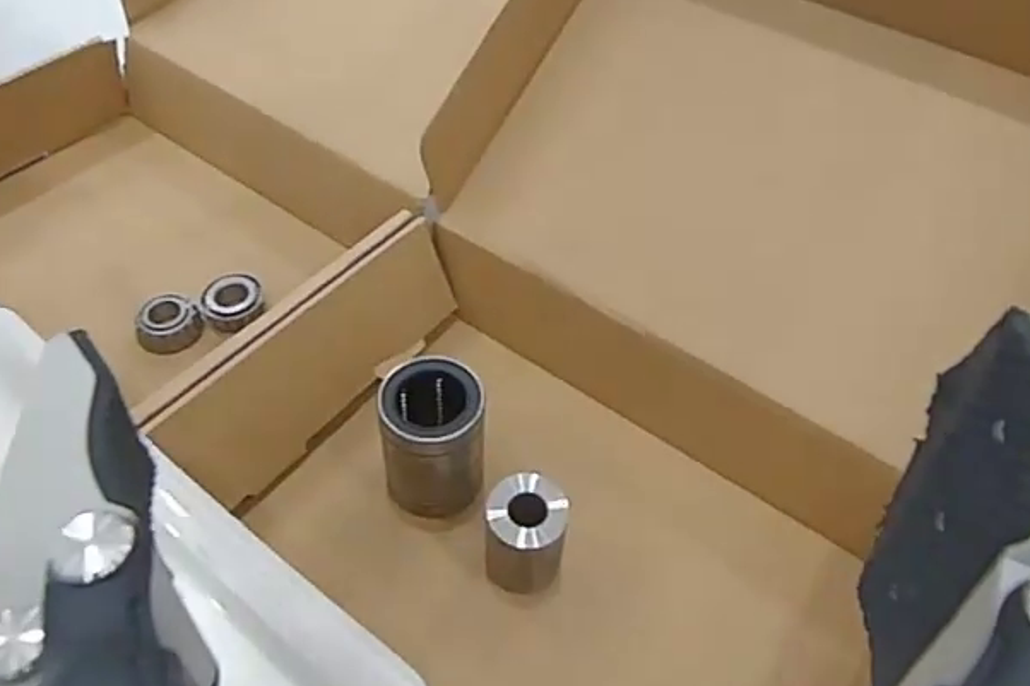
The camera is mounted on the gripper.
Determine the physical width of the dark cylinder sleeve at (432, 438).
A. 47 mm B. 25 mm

A.

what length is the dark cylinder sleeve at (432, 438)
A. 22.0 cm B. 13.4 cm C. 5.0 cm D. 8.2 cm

D.

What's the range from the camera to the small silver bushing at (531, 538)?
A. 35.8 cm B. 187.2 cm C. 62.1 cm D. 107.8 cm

A.

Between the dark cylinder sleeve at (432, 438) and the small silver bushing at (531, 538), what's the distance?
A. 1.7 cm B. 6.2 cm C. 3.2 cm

B.

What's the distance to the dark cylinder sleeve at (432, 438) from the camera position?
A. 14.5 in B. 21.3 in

A.

